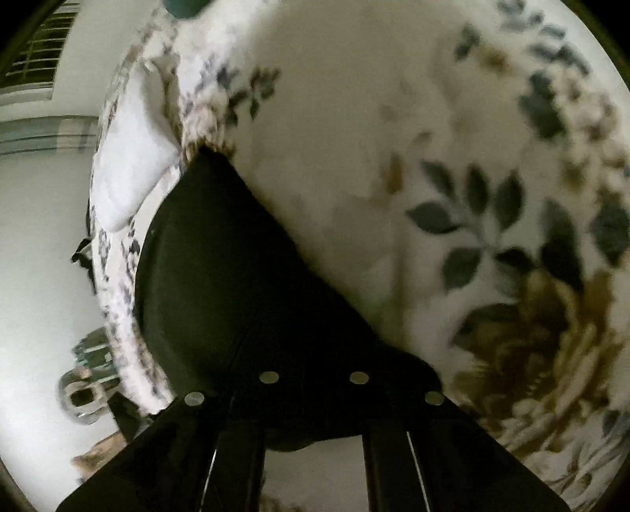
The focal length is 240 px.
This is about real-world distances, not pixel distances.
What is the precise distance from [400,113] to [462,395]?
0.204 m

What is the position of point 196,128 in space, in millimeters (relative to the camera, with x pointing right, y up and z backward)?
(-136, 165, -228)

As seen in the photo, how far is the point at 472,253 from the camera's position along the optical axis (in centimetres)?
12.6

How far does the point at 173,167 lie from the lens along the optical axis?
0.858 ft

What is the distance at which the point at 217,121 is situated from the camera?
0.683ft

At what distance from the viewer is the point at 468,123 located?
109mm

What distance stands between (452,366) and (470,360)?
0.014 metres

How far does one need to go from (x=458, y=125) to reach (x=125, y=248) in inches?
21.47

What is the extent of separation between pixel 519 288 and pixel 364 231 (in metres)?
0.114

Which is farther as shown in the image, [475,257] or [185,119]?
[185,119]

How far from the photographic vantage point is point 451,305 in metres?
0.137

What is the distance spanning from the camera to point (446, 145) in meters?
0.120

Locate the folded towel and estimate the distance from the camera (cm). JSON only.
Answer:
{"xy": [130, 158], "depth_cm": 25.5}

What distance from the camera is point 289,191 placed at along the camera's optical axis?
0.180m

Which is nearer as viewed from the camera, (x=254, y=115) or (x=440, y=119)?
(x=440, y=119)

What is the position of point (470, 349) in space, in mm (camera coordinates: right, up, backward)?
(108, -56, -133)

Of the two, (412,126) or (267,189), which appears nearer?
(412,126)

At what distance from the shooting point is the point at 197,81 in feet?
0.704
